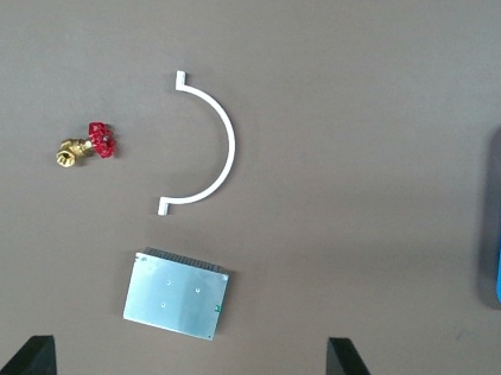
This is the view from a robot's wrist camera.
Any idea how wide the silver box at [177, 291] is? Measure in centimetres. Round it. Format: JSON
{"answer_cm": 13}
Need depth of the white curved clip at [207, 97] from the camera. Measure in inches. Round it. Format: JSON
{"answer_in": 24}
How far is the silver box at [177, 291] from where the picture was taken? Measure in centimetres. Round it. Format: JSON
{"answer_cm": 63}
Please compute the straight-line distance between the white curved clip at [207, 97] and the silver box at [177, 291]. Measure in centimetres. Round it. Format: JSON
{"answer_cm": 27}
